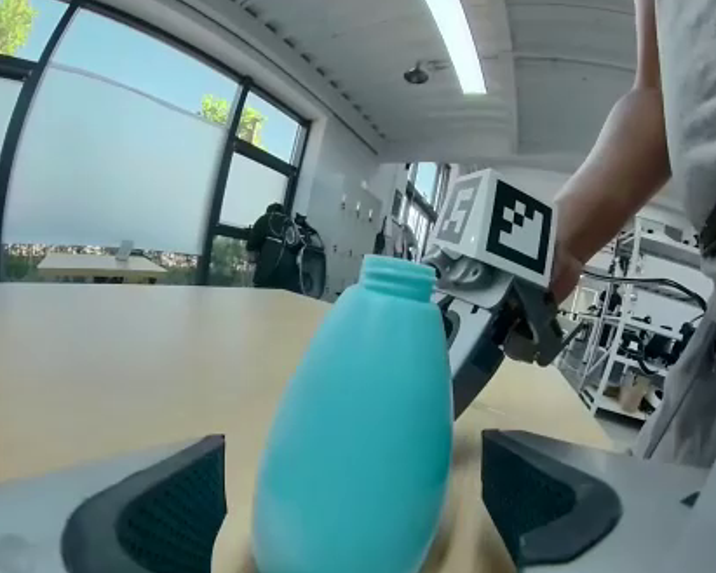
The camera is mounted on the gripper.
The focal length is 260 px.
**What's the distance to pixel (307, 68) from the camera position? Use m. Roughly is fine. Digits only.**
2.2

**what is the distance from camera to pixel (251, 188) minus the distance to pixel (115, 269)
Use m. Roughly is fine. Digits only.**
1.6

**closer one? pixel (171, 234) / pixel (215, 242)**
pixel (171, 234)

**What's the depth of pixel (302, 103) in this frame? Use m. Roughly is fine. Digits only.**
2.6

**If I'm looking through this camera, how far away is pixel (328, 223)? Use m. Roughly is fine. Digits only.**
2.8

